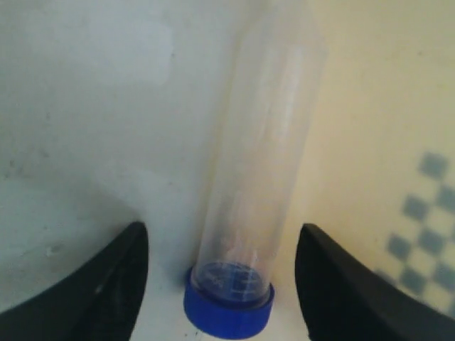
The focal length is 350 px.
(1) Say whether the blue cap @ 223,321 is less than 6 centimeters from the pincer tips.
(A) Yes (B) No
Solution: A
